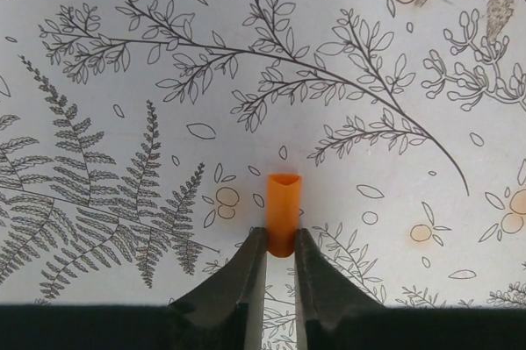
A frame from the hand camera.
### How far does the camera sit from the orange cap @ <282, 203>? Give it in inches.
5.6 inches

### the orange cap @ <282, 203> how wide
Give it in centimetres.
1.3 centimetres

